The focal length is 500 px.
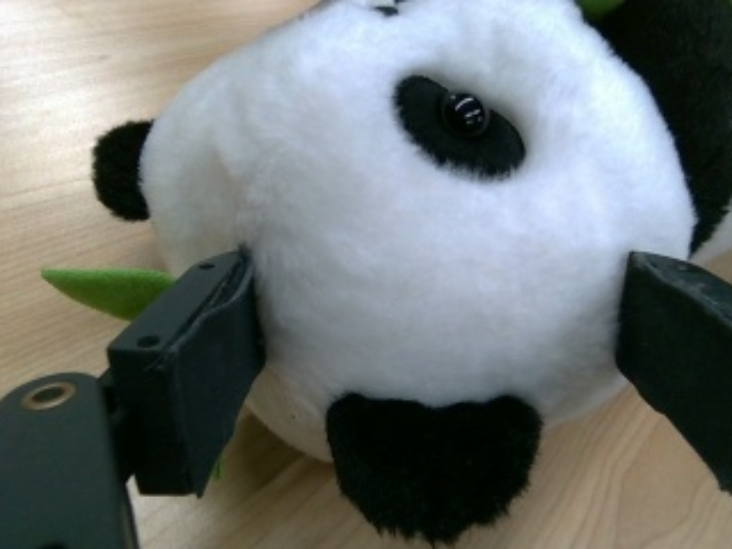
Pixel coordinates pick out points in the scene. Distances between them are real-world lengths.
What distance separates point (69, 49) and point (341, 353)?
22.4cm

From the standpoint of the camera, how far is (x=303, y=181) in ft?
0.311

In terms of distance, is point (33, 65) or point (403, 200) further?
point (33, 65)

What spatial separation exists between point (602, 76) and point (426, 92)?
0.036 m

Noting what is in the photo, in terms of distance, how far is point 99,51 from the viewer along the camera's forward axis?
236 millimetres

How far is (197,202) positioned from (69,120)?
0.441 feet

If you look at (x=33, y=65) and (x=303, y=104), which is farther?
(x=33, y=65)

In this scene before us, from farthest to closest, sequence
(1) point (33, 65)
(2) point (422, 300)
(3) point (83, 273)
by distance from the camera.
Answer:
(1) point (33, 65)
(3) point (83, 273)
(2) point (422, 300)

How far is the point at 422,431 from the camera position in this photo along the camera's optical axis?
9.5cm

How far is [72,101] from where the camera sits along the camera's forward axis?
0.693ft

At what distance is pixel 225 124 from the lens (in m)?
0.107

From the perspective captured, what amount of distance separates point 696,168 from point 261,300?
0.318 ft

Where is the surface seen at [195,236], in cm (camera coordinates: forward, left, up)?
(11.2, 3.8, 0.8)

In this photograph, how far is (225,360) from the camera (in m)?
0.076

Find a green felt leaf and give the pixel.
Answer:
(104, 284)

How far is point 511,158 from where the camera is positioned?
9.8cm

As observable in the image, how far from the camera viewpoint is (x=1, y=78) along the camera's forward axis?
21.0 centimetres

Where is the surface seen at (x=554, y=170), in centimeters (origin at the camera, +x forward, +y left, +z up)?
(9.8, -3.8, 2.1)
